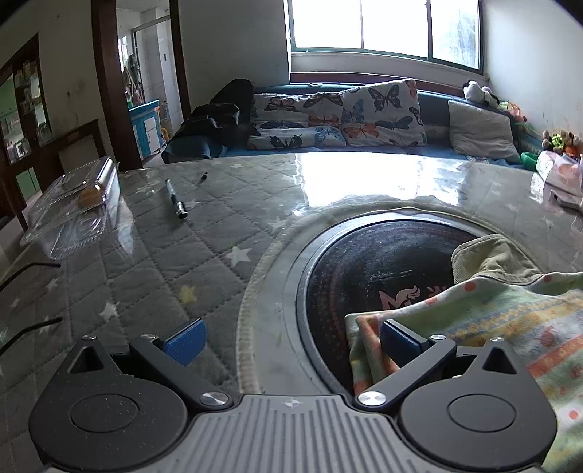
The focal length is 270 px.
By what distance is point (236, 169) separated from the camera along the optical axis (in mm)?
427

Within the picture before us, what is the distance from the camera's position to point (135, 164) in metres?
2.18

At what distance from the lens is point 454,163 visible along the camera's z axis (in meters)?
0.43

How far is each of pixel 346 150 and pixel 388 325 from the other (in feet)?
5.03

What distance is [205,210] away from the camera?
1.046 feet

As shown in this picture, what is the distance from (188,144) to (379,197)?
1160mm

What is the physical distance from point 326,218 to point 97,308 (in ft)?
0.82

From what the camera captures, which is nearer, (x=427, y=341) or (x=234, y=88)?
(x=427, y=341)

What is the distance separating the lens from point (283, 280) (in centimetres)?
22.2

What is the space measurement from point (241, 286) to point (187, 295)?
4.6 centimetres

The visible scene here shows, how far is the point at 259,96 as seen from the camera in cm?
157.5

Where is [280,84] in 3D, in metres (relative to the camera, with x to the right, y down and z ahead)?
(-0.096, -1.243, 1.692)

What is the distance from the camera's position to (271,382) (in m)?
0.15

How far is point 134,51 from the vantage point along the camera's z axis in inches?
98.56

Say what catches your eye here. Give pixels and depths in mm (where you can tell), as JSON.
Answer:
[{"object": "dark round hotplate", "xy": [368, 266], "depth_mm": 231}, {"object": "pen cap", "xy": [202, 177], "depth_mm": 399}, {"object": "small garment", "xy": [510, 317], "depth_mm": 148}, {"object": "clear plastic box", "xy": [77, 207]}]

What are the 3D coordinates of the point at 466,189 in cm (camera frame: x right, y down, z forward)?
(26.3, -10.0, 34.3)

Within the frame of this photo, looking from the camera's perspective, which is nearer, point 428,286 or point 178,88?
point 428,286

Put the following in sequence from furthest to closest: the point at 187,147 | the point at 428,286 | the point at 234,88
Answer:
the point at 234,88
the point at 187,147
the point at 428,286
